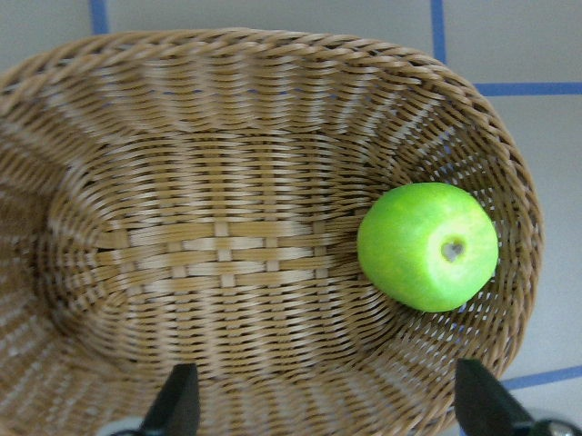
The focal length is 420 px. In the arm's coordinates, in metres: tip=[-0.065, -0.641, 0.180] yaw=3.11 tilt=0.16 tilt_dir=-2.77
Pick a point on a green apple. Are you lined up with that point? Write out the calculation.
Green apple: pixel (427, 236)
Where the gripper would land: (285, 297)
Error right in the picture ≈ 0.076 m
Error up in the picture ≈ 0.043 m
Picture right, in the arm's axes = (cos(yaw), sin(yaw)) = (cos(3.11), sin(3.11)) = (-1.000, 0.032)
Picture up, in the arm's axes = (-sin(yaw), cos(yaw)) = (-0.032, -1.000)
Move = error right × picture right + error up × picture up = 0.076 × (-1.000, 0.032) + 0.043 × (-0.032, -1.000) = (-0.077, -0.041) m
Goal = tip + move = (-0.065, -0.641) + (-0.077, -0.041) = (-0.142, -0.682) m
Distance to move = √((-0.077)² + (-0.041)²) = 0.087 m
Lined up (within 0.02 m)? 0.087 ≥ 0.02, so no
